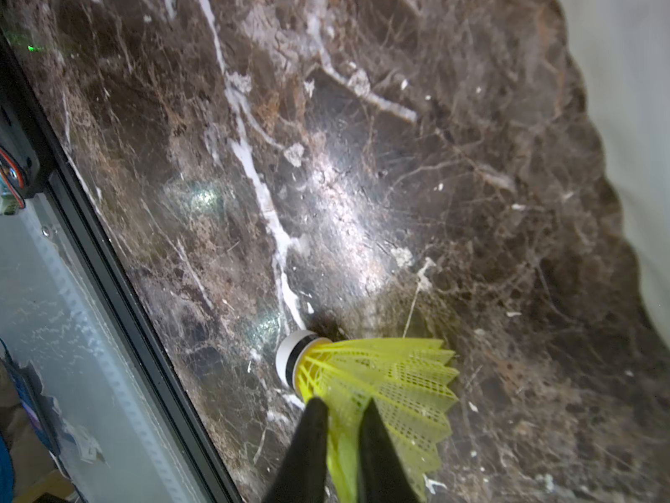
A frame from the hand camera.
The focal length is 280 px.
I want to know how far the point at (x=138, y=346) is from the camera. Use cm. 25.3 cm
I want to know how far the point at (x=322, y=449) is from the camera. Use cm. 7.4 cm
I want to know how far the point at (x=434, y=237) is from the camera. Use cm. 10.8 cm
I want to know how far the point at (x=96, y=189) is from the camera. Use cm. 21.4 cm
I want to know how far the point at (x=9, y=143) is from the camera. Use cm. 22.9 cm
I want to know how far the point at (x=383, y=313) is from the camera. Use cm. 12.8 cm
